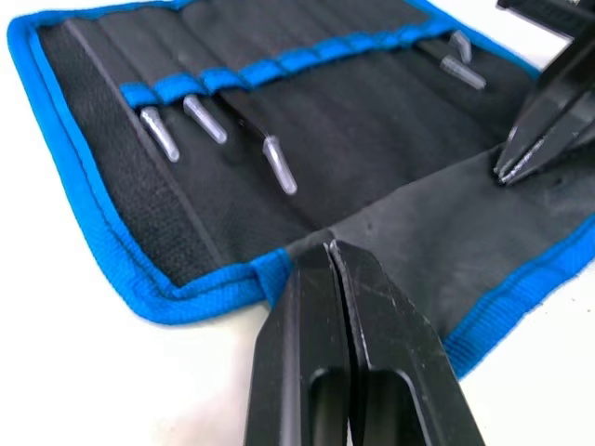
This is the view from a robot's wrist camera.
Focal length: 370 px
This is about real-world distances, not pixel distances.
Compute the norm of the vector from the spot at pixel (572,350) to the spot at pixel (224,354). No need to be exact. 97 millimetres
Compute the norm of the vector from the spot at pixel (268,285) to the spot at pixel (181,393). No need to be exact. 32 millimetres
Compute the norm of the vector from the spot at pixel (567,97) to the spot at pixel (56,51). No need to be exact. 192 millimetres
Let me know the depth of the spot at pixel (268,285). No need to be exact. 92 millimetres
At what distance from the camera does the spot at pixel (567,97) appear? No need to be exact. 122 millimetres
